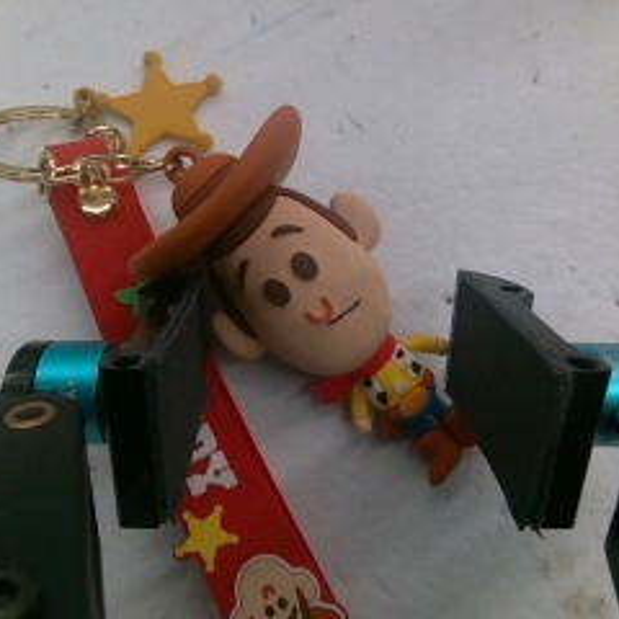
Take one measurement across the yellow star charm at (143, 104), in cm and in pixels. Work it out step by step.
Actual size ≈ 2.5 cm
Opposite edges: (94, 104), (199, 104)
Apparent size = 199 - 94 = 105 px
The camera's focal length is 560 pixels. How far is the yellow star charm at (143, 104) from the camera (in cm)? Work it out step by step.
Distance = focal length × actual size / apparent size = 560 × 2.5 / 105 = 13.3 cm
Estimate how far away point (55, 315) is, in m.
0.115
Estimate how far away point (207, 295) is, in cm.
9.7
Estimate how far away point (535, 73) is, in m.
0.135
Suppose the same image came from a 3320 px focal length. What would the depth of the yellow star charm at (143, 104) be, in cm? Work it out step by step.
Distance = focal length × actual size / apparent size = 3320 × 2.5 / 105 = 79.0 cm
